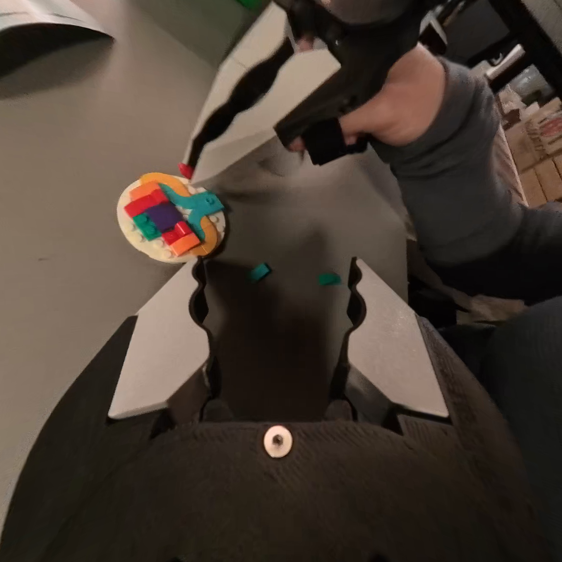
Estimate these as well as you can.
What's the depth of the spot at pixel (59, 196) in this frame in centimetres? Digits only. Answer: 13.0
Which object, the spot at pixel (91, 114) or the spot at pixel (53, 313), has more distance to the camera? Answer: spot at pixel (91, 114)
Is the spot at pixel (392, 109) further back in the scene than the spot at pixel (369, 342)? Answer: Yes.
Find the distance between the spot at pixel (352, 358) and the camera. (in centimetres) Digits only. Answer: 7.3
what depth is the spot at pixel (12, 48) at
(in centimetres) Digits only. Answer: 14.2
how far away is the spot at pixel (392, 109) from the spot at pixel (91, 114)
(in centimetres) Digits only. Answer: 18.9
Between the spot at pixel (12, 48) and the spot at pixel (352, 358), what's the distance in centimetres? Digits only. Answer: 25.5
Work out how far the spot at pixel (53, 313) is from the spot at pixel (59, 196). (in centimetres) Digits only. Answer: 6.6
